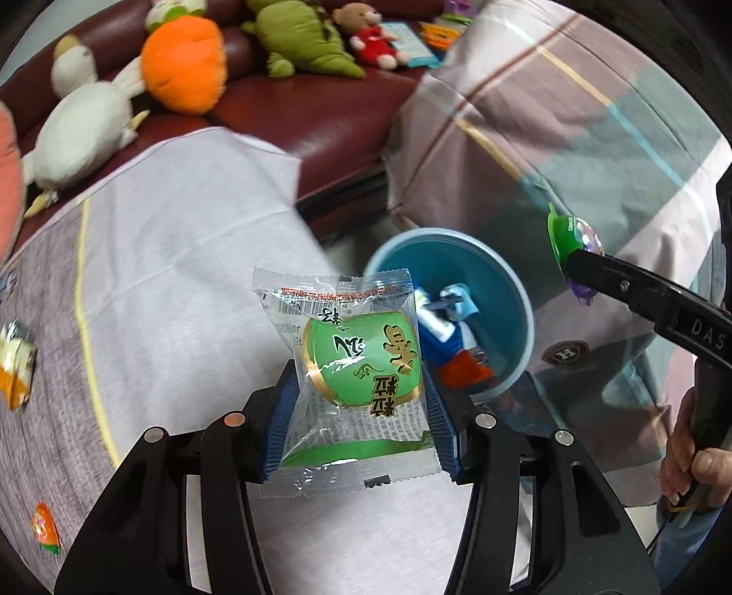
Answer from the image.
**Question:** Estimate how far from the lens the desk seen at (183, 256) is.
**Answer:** About 23.4 cm.

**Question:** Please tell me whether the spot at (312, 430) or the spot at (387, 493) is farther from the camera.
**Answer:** The spot at (387, 493).

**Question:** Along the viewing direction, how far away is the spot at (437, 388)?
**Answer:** About 9.3 cm.

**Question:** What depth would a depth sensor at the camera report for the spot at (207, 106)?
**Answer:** About 52.1 cm.

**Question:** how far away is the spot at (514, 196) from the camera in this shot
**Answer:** About 32.6 cm.

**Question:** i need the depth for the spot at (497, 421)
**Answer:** About 7.2 cm.

